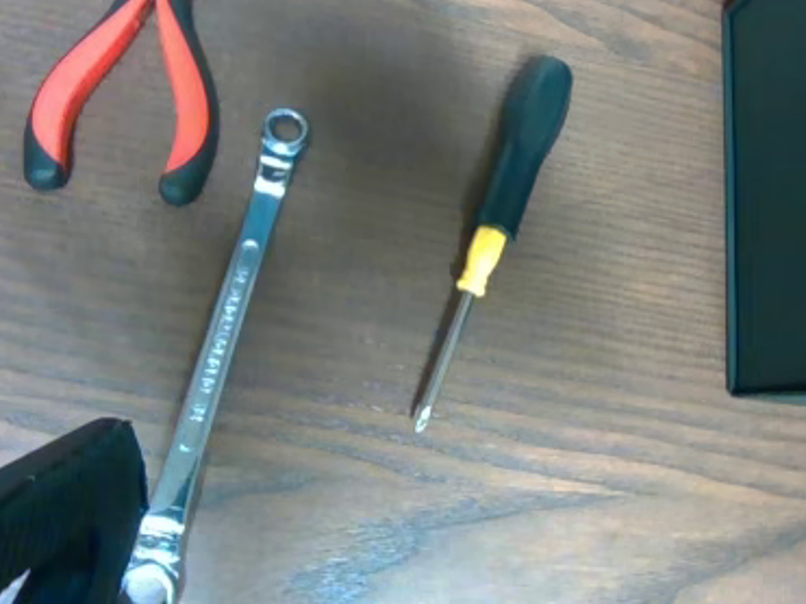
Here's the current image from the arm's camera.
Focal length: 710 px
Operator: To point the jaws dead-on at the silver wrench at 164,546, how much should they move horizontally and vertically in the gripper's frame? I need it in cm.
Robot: Go 9.5 cm left and 10.6 cm down.
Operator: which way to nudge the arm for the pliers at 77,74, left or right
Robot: Left for the pliers at 77,74.
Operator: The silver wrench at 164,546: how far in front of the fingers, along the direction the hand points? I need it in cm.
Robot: 7.1 cm more.
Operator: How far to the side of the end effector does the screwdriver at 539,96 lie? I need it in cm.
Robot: 2.0 cm right, approximately.
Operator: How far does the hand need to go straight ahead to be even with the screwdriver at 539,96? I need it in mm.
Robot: 192 mm.
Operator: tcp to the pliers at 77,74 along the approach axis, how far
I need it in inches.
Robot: Around 6.2 in forward.
